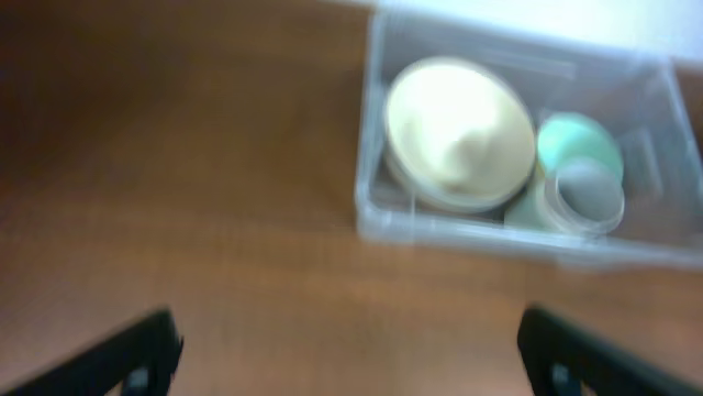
[request] If I'm looking through this camera, how far away is pixel (654, 47)?
[reply] Pixel (654, 47) sits about 644 mm away.
[request] Which is closer to where the photo was taken from, pixel (118, 367) or pixel (383, 169)?
[reply] Going with pixel (118, 367).
[request] How far back from the lens is pixel (464, 334)?
[reply] Roughly 427 mm from the viewpoint.
[request] what depth is pixel (437, 353) at
[reply] About 416 mm from the camera.
[request] Depth estimate for pixel (246, 262), please.
[reply] Around 424 mm.
